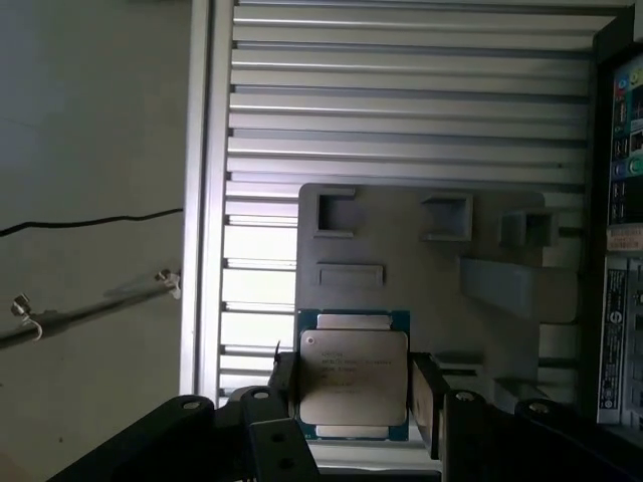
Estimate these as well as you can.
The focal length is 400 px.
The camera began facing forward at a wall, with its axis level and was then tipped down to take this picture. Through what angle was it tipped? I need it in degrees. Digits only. 88
